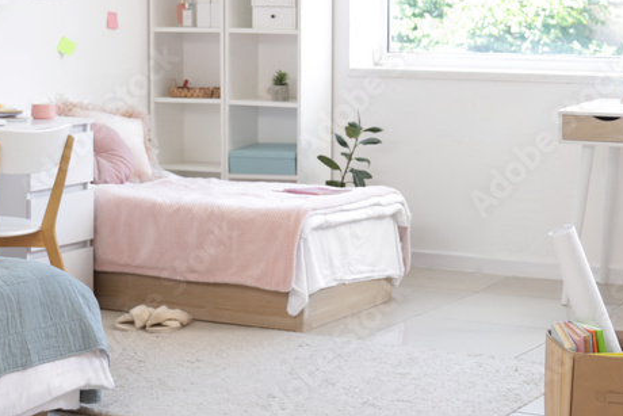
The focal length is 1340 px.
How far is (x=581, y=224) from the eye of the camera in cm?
525

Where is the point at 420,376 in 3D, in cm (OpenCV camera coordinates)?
(32, 49, 404)

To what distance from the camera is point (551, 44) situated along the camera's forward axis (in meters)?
5.77

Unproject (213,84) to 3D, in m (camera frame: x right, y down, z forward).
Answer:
(-0.45, -0.56, 6.09)

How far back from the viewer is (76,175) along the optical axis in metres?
4.76

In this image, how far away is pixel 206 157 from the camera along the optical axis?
619 cm

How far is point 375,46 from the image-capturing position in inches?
239

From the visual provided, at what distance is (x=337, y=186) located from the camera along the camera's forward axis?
5.62m

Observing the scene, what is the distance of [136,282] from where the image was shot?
488cm

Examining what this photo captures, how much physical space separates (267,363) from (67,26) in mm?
1952

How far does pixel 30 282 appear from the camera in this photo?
342 centimetres

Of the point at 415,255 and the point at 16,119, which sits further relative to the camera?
the point at 415,255

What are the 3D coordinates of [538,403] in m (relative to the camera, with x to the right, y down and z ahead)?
(0.63, 0.54, 3.81)

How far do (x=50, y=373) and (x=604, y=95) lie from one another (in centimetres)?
290

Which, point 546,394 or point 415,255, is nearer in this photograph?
point 546,394

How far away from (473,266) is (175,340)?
1.77 metres

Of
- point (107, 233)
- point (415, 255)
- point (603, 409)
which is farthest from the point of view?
point (415, 255)

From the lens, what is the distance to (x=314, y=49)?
5.81m

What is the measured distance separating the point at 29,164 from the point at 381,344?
1284 mm

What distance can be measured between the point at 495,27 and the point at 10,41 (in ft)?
6.91

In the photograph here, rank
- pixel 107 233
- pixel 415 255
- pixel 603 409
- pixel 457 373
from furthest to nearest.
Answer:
pixel 415 255 > pixel 107 233 > pixel 457 373 > pixel 603 409

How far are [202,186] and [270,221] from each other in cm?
69

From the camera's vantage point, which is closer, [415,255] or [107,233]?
[107,233]
